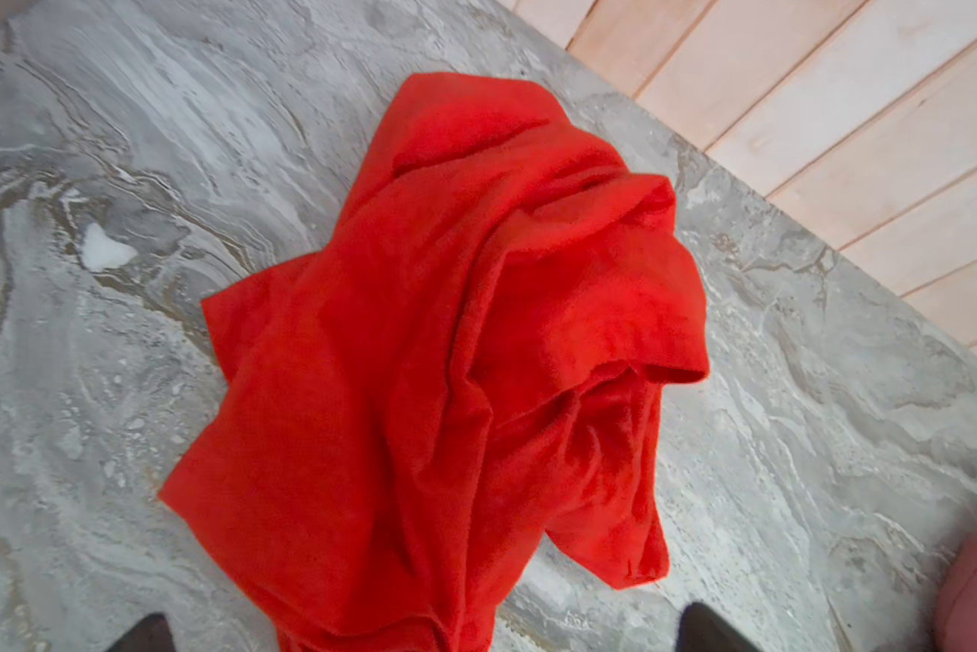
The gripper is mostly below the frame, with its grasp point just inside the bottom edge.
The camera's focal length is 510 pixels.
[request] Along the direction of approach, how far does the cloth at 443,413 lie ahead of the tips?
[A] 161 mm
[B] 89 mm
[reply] B
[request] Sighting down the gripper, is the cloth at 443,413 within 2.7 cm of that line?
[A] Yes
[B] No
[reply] A
